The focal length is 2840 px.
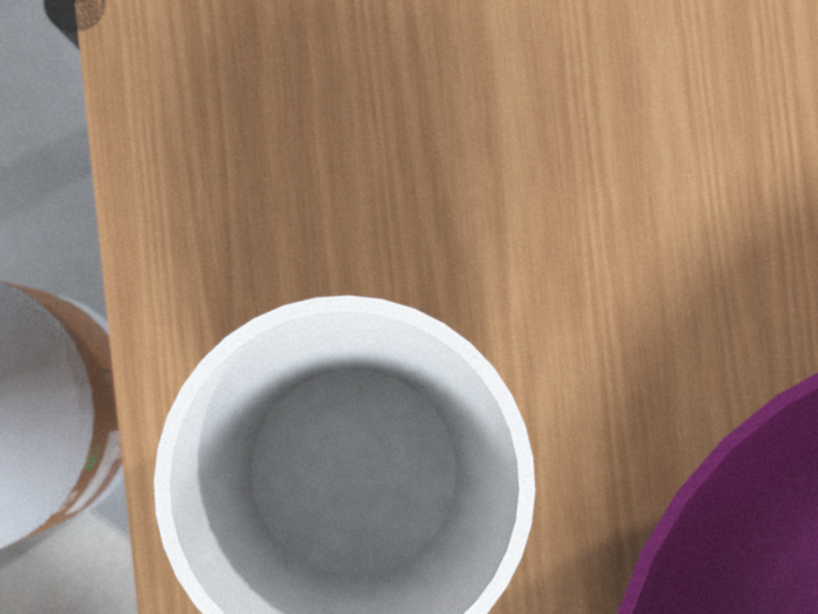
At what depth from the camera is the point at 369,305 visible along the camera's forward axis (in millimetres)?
563

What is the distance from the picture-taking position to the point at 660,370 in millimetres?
653

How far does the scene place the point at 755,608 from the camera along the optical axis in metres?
0.644

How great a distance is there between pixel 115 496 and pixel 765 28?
1.093 feet

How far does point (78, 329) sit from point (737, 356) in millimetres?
219

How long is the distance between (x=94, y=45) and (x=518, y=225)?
106 mm

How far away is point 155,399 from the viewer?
0.653 meters

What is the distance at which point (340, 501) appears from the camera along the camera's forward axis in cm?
64.9

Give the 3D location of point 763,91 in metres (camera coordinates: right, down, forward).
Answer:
(0.082, -0.050, 0.655)

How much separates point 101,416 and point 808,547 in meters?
0.221

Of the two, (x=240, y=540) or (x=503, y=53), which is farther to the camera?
(x=503, y=53)

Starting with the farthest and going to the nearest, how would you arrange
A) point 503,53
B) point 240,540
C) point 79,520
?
1. point 79,520
2. point 503,53
3. point 240,540

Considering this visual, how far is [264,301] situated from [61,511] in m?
0.152

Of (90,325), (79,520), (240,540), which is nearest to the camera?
(240,540)

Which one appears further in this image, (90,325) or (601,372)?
(90,325)

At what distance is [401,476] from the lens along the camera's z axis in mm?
649

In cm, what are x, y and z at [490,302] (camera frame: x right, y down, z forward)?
(1.9, -0.1, 65.4)

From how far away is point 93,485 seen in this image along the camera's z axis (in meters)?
0.817

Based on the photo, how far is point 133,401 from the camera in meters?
0.653

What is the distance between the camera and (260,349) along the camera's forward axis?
579 millimetres

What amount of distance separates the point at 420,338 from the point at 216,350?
1.67 inches

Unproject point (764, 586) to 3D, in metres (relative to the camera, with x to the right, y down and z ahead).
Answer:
(0.081, 0.063, 0.643)

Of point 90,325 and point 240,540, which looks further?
point 90,325
